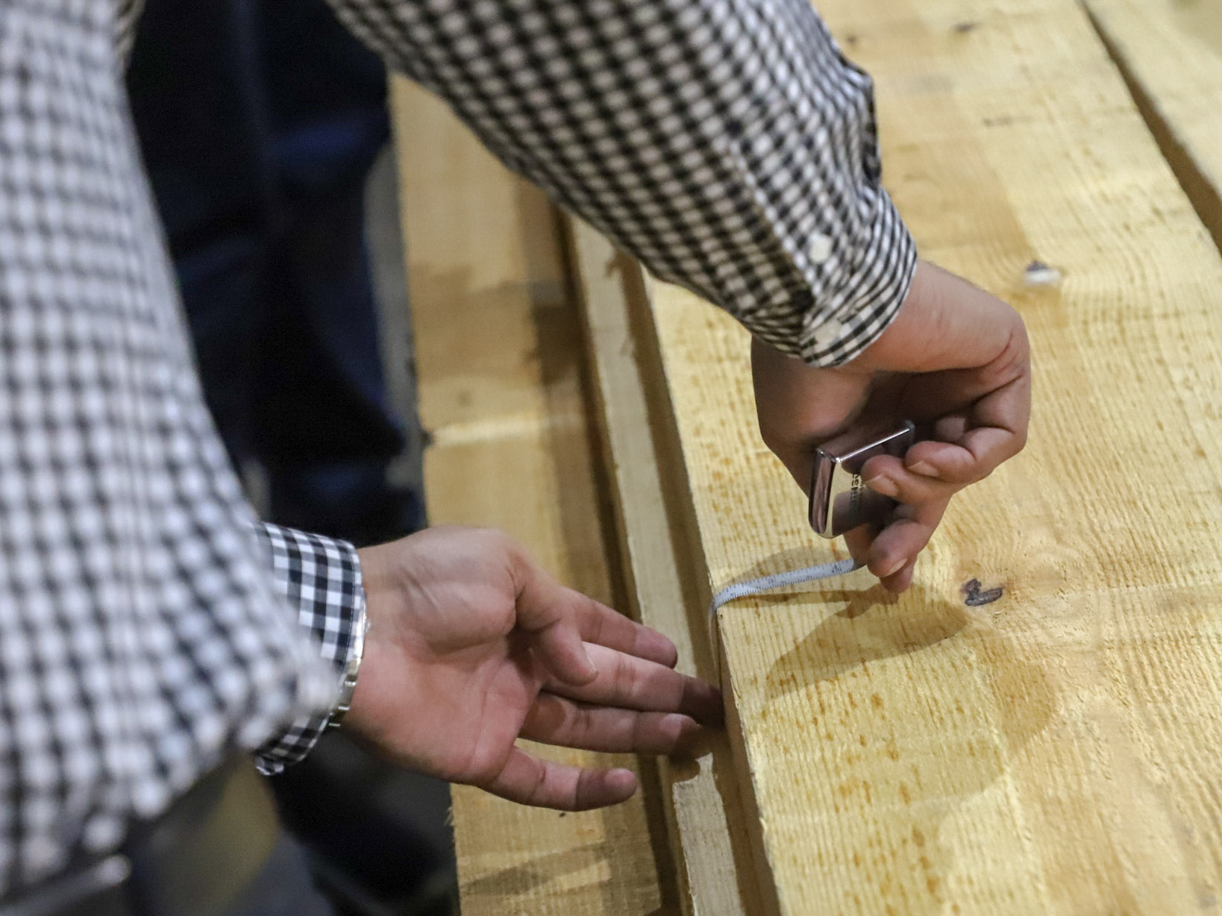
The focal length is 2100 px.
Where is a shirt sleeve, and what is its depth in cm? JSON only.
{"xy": [320, 614], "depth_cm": 98.3}
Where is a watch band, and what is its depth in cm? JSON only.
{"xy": [350, 676], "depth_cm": 98.8}
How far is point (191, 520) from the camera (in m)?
0.74
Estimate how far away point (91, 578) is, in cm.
70.8
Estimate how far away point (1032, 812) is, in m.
0.94
